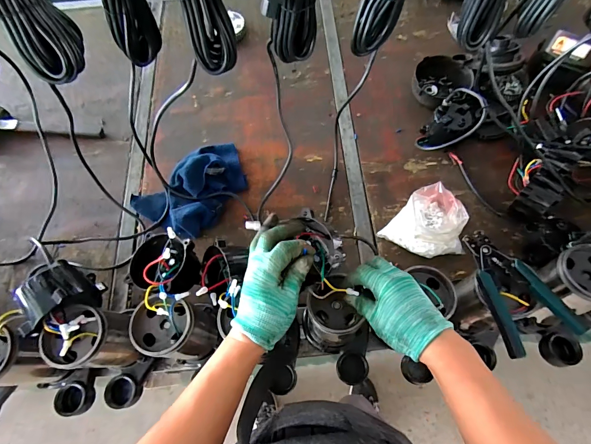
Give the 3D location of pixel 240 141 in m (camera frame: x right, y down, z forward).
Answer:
(-0.137, -0.201, 0.833)

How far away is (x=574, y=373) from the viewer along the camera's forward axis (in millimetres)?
1184

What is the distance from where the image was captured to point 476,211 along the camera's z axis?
725mm

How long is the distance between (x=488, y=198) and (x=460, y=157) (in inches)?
4.55

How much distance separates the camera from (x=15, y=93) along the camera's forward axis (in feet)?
3.057

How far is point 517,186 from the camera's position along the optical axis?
2.321 ft

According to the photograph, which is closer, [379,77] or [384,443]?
[384,443]

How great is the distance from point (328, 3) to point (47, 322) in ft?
3.499

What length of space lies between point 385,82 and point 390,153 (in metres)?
0.256

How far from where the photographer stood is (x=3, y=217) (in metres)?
0.762

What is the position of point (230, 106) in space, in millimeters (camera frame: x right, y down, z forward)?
(-163, -293, 852)

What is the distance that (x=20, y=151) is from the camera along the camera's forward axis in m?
0.854

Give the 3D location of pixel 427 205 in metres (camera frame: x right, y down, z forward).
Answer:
(0.279, -0.034, 0.686)

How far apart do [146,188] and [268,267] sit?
521mm

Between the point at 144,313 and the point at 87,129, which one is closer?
the point at 144,313

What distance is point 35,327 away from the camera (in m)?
0.463

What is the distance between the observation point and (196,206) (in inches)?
28.14

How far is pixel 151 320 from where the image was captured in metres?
0.494

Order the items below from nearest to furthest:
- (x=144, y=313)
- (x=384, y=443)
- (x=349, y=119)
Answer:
(x=384, y=443), (x=144, y=313), (x=349, y=119)

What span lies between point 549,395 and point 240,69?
5.250 feet

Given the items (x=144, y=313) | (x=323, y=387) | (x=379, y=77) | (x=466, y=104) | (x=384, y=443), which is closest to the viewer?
(x=384, y=443)

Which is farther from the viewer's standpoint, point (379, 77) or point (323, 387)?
point (323, 387)

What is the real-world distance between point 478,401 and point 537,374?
50.11 inches
